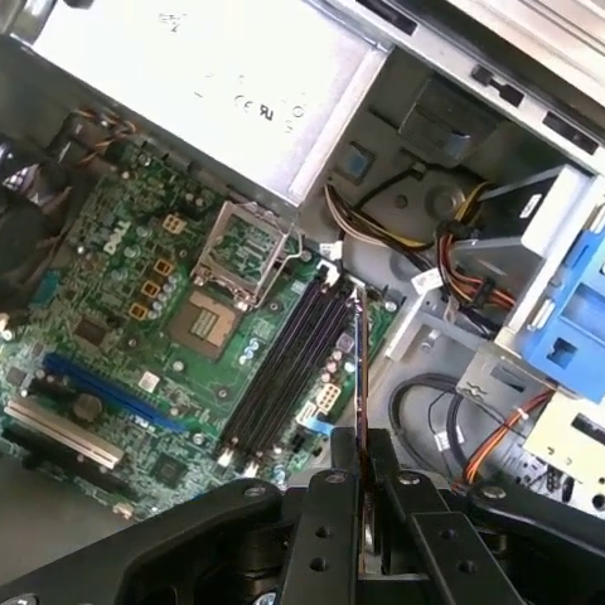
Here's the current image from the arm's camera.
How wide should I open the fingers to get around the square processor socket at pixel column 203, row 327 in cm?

approximately 4.1 cm

